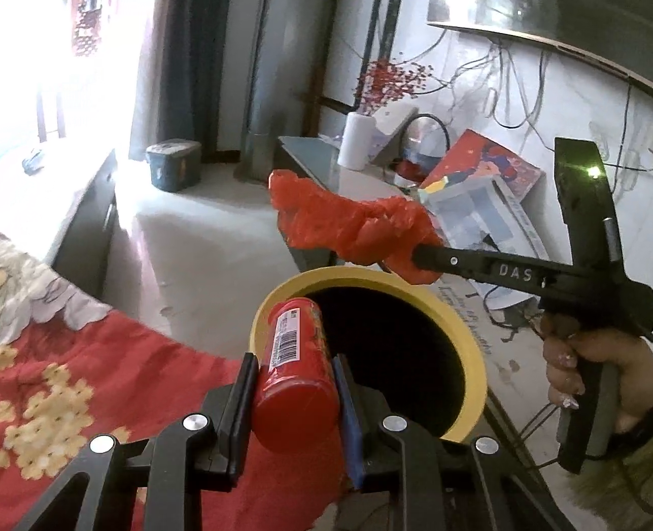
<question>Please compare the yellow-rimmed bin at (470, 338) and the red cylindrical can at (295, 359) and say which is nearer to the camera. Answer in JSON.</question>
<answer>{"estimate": "red cylindrical can"}</answer>
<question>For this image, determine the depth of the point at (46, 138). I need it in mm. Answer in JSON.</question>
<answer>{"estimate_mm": 1461}</answer>
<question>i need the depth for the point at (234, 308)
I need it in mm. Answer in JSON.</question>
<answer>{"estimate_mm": 1031}</answer>
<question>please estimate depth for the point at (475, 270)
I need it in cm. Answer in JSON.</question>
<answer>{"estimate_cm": 17.9}</answer>
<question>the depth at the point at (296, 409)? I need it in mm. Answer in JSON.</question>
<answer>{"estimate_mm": 86}</answer>
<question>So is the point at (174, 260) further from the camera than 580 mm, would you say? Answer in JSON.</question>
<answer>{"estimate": true}</answer>
